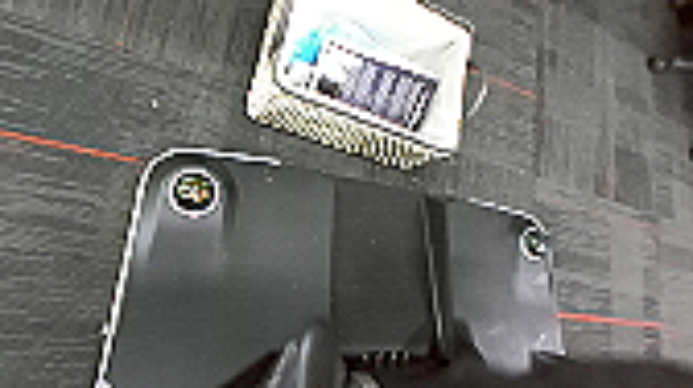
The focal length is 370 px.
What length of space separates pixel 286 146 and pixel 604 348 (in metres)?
1.122

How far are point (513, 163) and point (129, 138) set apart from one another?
0.942 m

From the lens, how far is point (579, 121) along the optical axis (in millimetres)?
1188

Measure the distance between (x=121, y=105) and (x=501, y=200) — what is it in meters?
0.908

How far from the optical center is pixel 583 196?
1153mm

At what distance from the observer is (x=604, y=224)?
1182 millimetres

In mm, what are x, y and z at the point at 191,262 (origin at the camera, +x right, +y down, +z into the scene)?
(-163, 63, 402)

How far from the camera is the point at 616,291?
1171 millimetres

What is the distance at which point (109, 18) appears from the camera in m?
0.647

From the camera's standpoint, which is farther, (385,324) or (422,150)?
(422,150)

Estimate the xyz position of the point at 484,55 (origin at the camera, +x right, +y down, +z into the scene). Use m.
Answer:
(0.405, -0.421, 1.042)

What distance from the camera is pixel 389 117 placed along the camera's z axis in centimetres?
76.9

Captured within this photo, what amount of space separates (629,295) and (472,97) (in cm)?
84.9

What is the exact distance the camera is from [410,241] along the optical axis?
22.84 inches

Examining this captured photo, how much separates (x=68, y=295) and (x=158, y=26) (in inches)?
19.36

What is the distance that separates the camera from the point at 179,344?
0.378 meters

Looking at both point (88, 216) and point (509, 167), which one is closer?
point (88, 216)

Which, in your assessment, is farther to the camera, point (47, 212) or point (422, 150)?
point (422, 150)

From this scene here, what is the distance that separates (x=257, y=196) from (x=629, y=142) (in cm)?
141.1

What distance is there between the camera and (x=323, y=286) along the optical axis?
46.2cm

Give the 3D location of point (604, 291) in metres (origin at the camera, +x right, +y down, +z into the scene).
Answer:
(0.819, 0.270, 1.145)

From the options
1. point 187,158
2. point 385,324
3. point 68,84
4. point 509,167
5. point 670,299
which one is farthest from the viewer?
point 670,299

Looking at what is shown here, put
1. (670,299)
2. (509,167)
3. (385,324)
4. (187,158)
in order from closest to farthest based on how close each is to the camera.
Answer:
(187,158)
(385,324)
(509,167)
(670,299)
